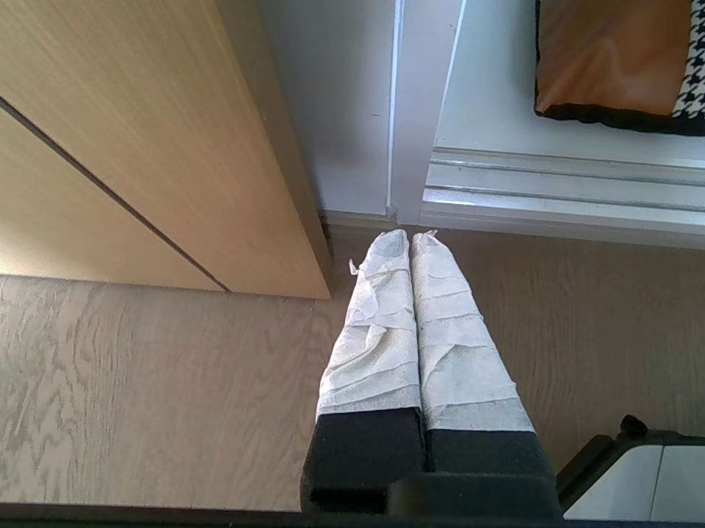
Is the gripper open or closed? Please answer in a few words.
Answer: The gripper is closed.
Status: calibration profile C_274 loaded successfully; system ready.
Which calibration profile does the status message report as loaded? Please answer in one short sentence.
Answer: The loaded calibration profile is C_274.
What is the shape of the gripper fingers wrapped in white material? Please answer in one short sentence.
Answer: The fingers are elongated and taper towards their tips.
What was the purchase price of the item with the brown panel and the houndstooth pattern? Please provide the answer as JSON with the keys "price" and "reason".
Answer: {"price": null, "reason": "The purchase price cannot be determined from the photo."}
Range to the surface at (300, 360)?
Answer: It's roughly 0.686 m from the lens.
